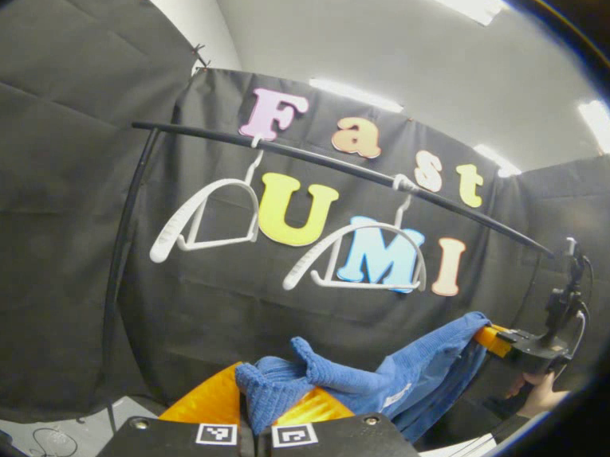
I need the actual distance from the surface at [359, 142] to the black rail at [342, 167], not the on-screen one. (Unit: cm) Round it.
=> 89
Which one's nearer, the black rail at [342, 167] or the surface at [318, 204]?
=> black rail at [342, 167]
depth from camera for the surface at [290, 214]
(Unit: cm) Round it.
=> 110
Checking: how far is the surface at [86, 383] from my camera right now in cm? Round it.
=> 57
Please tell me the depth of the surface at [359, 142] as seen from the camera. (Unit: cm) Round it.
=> 119
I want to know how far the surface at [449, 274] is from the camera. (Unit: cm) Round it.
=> 110
